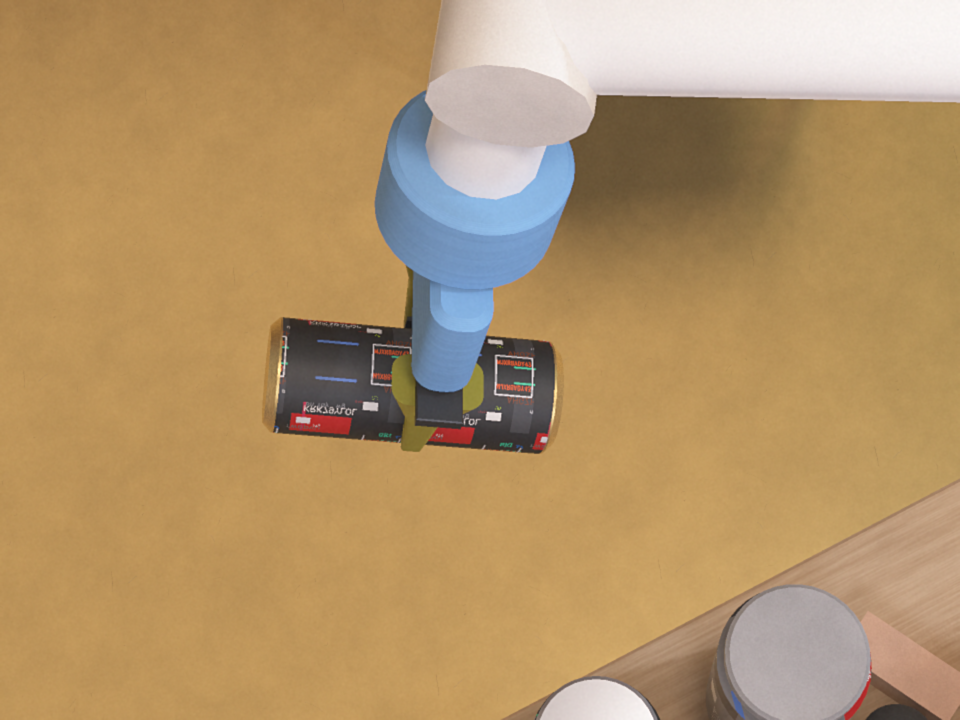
[request] camera to the can at [361, 403] longer than camera to pixel [590, 38]?
[reply] yep
[request] How far into the scene is the jar at [790, 659], counting from the camera?
[reply] 79.5 centimeters
[request] Find the distance between pixel [772, 663] and the camera.
[reply] 79.5 centimeters
